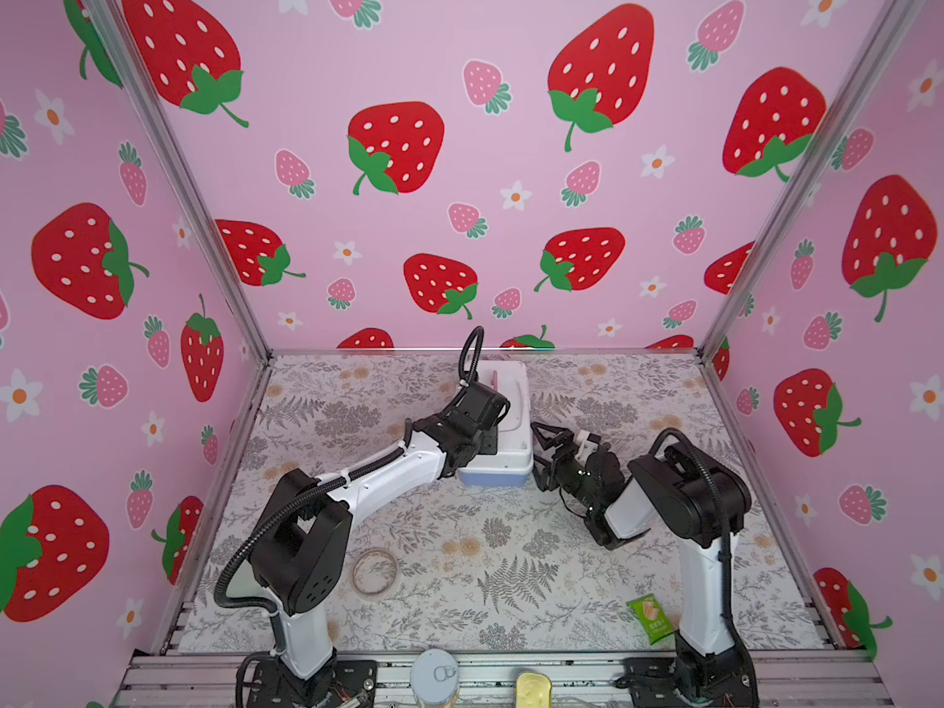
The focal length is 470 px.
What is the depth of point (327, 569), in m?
0.494
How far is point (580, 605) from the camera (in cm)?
84.0
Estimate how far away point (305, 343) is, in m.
1.254
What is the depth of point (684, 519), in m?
0.570
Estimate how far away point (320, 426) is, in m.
1.091
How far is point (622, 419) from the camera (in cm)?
110.3
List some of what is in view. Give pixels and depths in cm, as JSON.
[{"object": "clear tape roll", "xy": [373, 570], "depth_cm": 88.2}, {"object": "green snack packet", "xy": [656, 626], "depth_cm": 80.1}]
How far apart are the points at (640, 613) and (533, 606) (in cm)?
18.5
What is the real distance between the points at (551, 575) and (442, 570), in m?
0.205
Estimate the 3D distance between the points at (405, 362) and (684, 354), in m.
0.743
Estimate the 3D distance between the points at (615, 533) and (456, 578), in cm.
30.3
